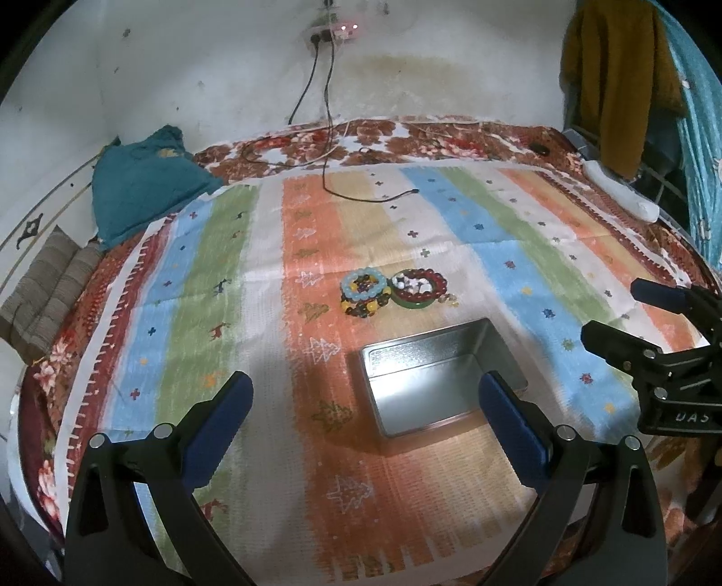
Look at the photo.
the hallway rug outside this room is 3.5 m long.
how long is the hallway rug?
the hallway rug is 3.5 m long.

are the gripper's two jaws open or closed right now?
the jaws are wide open.

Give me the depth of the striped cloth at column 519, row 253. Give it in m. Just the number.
0.443

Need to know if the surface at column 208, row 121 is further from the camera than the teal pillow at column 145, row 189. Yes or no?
yes

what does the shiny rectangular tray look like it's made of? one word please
metal

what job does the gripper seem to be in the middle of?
it looks like it's about to handle the beaded loops and the tray, maybe to put the loops in it.

